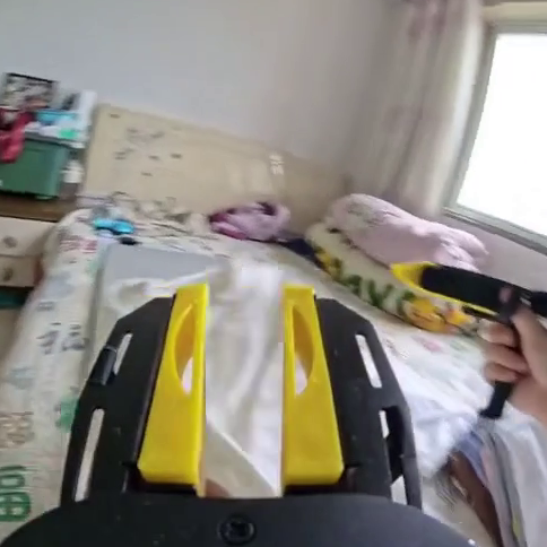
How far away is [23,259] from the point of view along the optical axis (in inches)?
52.12

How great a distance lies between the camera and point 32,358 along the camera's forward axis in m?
0.530

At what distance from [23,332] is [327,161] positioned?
99.11 inches

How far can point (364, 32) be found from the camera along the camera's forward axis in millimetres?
2351

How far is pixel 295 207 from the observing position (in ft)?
8.176

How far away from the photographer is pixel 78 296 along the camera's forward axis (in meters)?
0.821

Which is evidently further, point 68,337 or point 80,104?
point 80,104

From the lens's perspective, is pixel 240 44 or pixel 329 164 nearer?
pixel 240 44

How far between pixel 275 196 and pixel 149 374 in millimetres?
2417

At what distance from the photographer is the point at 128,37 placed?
1.643 meters

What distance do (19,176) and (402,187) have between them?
2.493m

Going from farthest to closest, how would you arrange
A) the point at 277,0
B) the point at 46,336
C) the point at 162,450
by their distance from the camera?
the point at 277,0
the point at 46,336
the point at 162,450

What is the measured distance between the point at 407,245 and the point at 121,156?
5.851ft

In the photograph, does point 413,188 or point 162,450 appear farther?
point 413,188

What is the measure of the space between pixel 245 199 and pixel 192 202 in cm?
40.0

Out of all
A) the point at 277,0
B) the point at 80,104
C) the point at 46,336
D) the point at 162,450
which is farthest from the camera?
the point at 277,0

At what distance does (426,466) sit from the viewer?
1.685ft

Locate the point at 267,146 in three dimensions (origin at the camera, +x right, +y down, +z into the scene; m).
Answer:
(-0.036, -0.961, 2.306)

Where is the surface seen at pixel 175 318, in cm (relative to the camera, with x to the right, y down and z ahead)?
(-3.1, 1.4, 9.9)

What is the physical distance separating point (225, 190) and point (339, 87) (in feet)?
4.461

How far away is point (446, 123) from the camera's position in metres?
1.933

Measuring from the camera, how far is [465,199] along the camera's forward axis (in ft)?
7.085

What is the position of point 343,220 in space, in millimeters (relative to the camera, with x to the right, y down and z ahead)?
(422, -316, 1891)
